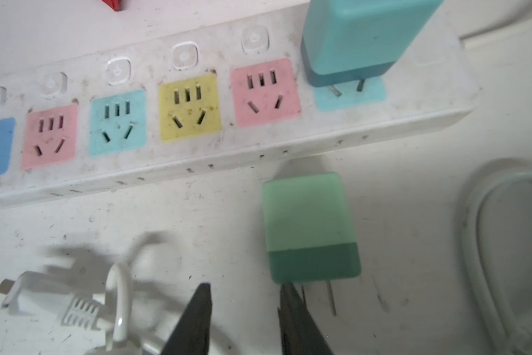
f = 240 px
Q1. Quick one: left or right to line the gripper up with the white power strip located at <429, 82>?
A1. right

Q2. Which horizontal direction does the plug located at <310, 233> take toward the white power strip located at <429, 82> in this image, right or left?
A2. right

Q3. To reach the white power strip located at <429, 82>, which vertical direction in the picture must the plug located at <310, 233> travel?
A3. up

